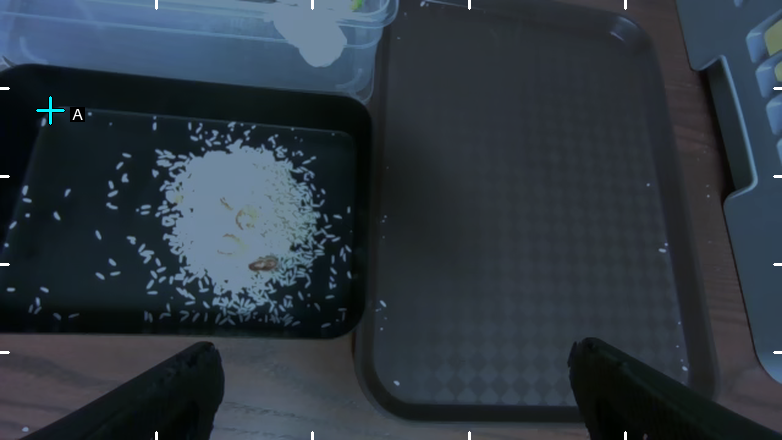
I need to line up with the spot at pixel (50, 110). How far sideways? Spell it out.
Left twenty-eight centimetres.
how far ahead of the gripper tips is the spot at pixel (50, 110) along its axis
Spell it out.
Twenty-five centimetres.
